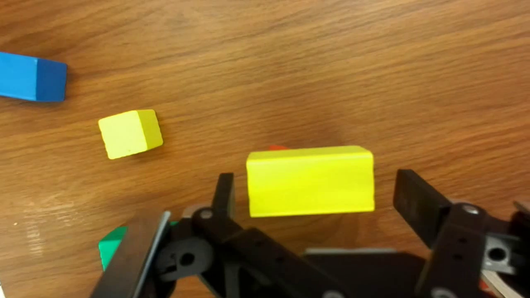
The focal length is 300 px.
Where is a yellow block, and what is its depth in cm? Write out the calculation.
Position in the image: (310, 181)
Opposite edges: (247, 184), (373, 178)
Size in the image = sqrt((373 - 247)^2 + (184 - 178)^2) = 126 px
Real size ≈ 6.5 cm
Depth = focal length * real size / size in the image = 300 * 6.5 / 126 = 15.5 cm
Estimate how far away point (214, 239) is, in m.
0.100
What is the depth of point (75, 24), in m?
0.228
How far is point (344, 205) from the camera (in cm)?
15.7
